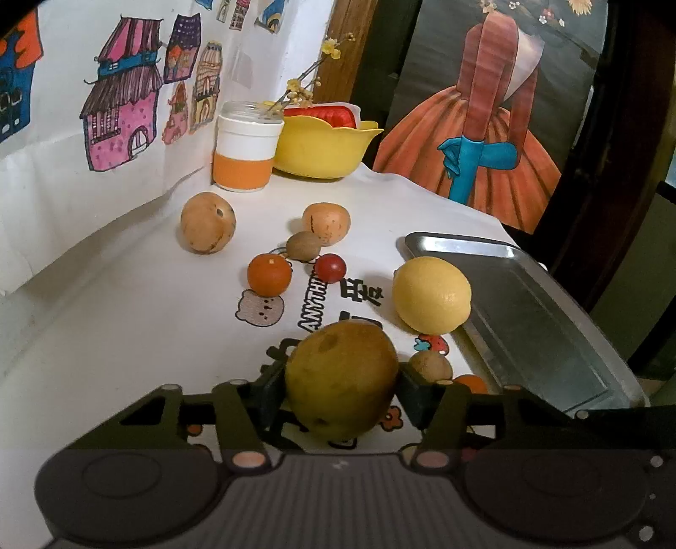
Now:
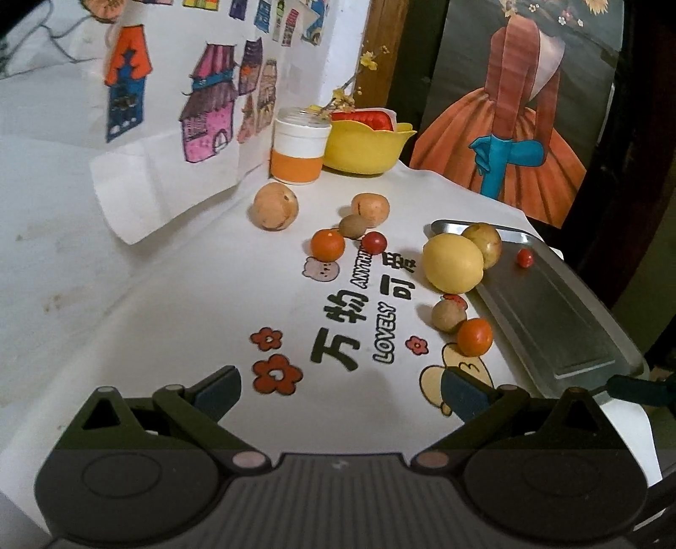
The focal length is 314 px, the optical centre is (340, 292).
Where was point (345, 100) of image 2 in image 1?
[301, 93]
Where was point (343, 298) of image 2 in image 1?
[287, 351]
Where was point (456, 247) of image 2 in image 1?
[438, 278]
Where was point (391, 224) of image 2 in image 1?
[351, 240]
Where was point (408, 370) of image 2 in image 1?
hidden
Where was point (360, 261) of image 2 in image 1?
[312, 293]
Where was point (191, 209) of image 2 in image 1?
[103, 230]
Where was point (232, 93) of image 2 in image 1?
[155, 81]
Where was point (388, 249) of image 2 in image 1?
[347, 275]
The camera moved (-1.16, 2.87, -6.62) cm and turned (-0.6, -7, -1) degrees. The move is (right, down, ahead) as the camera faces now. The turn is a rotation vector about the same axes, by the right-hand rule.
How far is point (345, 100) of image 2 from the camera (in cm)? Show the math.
Match in image 1: (301, 93)
Lens distortion: too large to triangulate
Depth by eye ~ 44.0 cm
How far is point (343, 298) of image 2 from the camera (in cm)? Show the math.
Match in image 1: (287, 351)
Lens distortion: small
With the camera's turn undone = (287, 351) rotated by (0.6, 7, 1) degrees = (325, 346)
Parallax in y = 346 - 298 = 48 px
Pixels from centre = 346 - 292 = 54 px
Depth = (focal length * move down - pixels from centre * move ahead) / parallax = (314 * 2.87 - 54 * (-6.62)) / 48 = (901.18 - (-357.48)) / 48 = 1258.66 / 48 = 26.2 cm
